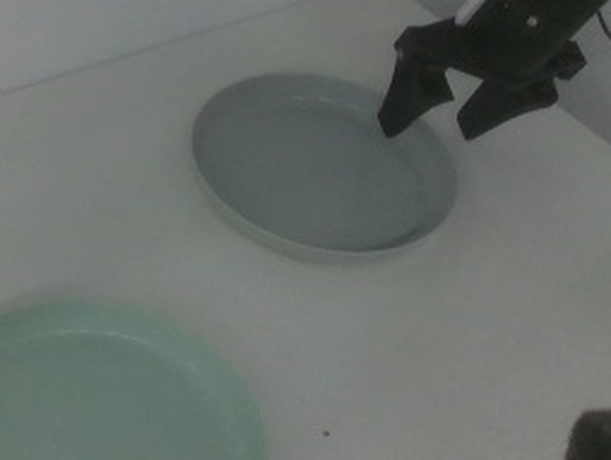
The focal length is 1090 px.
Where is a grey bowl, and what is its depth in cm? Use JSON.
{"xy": [321, 169], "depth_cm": 73.6}
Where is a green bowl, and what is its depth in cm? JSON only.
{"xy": [80, 451], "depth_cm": 56.3}
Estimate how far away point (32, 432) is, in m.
0.567
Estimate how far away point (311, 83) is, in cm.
78.4
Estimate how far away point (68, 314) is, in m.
0.613
